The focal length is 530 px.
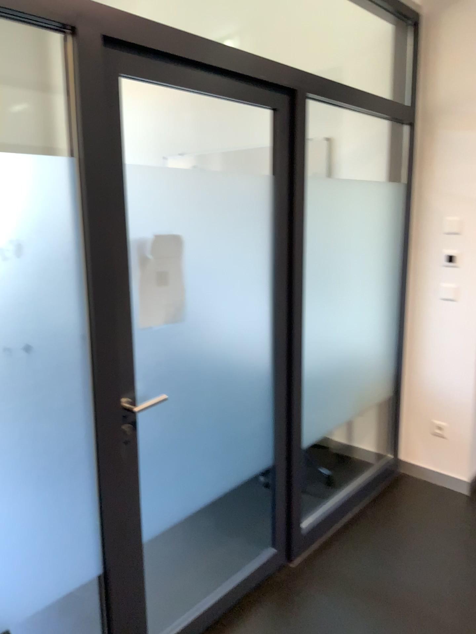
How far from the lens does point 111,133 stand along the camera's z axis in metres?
1.43

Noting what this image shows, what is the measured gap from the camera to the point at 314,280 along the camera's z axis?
8.26 ft

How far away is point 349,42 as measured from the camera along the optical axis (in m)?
3.09

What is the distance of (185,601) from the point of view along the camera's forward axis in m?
2.17

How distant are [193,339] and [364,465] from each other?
1.81m

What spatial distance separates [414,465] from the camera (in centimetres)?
326

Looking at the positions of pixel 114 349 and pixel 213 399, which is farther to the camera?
pixel 213 399

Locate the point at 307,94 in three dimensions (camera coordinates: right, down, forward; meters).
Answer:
(0.28, -0.86, 2.12)

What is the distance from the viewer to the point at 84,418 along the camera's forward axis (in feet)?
5.03

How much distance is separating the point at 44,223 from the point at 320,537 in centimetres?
201

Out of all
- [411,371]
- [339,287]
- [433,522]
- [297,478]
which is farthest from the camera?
[411,371]

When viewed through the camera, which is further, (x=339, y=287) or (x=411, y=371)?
(x=411, y=371)

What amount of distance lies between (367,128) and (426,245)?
2.55 feet

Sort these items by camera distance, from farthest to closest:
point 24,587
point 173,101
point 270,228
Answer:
point 173,101
point 270,228
point 24,587

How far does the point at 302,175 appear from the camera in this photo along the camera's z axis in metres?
2.12

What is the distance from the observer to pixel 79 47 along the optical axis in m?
1.39

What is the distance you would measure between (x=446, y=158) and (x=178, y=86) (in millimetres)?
1772

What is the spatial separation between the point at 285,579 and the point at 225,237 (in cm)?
154

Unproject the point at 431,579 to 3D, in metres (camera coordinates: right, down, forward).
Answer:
(0.85, 1.18, 2.32)

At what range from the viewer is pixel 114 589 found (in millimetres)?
1702

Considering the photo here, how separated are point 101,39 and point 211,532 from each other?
225 centimetres

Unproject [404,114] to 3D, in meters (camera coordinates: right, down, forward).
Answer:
(0.88, -1.03, 2.79)

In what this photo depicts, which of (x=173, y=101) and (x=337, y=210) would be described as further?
(x=173, y=101)
